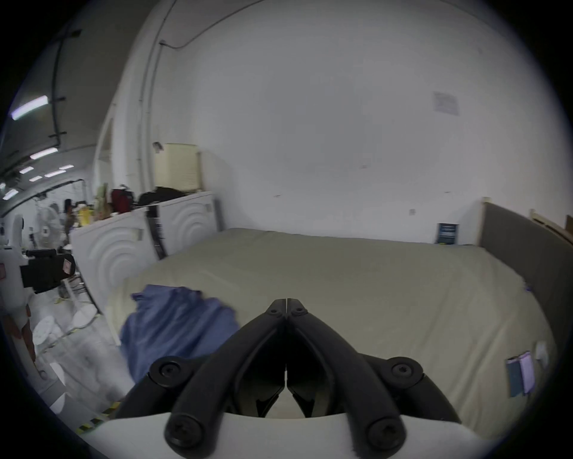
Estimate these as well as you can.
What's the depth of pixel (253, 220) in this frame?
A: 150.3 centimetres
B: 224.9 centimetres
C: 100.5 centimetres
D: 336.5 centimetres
A
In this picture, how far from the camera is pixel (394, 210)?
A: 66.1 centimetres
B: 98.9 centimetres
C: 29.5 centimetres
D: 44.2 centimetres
B
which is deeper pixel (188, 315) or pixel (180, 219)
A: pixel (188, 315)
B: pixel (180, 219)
B
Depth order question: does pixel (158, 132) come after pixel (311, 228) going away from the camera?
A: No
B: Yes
B
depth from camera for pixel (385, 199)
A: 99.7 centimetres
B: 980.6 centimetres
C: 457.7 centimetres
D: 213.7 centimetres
A
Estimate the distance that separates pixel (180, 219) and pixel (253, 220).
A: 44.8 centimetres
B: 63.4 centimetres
B
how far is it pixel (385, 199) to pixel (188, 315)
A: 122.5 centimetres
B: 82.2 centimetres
A
